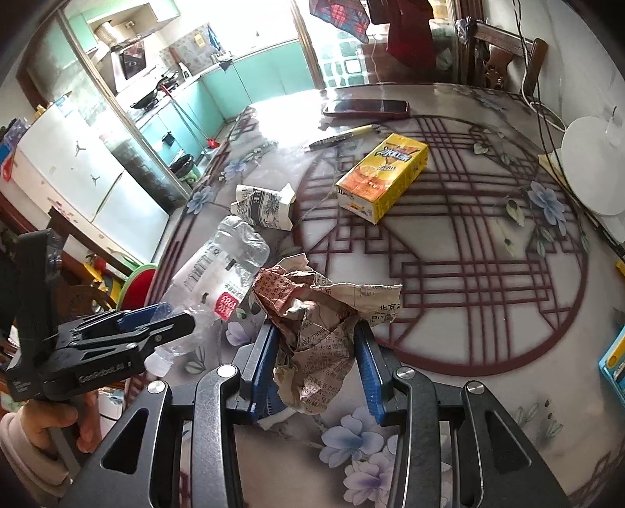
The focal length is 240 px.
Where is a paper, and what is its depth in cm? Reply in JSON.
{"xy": [259, 207], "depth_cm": 27.5}
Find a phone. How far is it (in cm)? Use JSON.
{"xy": [356, 108], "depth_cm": 39.3}
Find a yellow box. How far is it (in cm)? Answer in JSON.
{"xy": [372, 187], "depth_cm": 24.6}
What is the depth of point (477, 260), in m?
0.212
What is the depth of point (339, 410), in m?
0.183
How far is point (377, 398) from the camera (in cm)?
6.9
